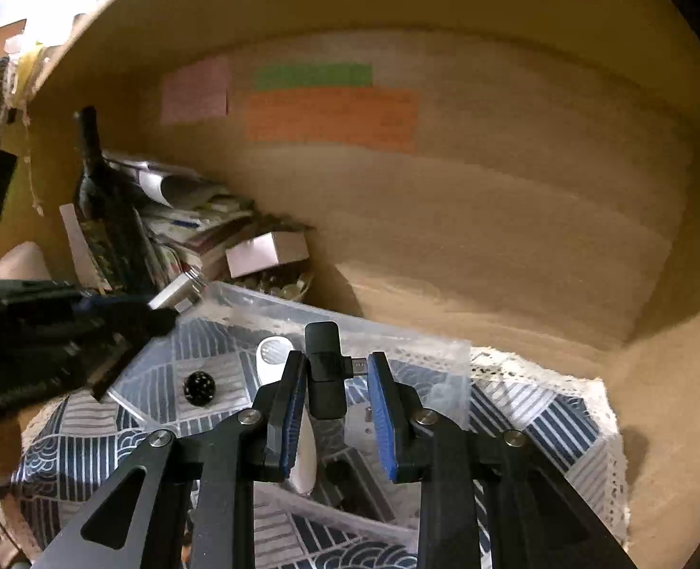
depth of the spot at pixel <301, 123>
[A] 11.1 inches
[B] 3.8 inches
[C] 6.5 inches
[A]
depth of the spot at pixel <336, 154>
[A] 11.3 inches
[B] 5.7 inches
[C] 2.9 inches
[A]
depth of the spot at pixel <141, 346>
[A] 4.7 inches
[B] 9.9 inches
[A]
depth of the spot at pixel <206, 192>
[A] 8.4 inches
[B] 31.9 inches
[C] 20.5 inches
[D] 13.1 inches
[D]
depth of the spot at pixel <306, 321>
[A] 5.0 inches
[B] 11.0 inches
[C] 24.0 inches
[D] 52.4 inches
[B]
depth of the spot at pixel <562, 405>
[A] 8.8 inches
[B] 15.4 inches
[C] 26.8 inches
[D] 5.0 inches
[A]
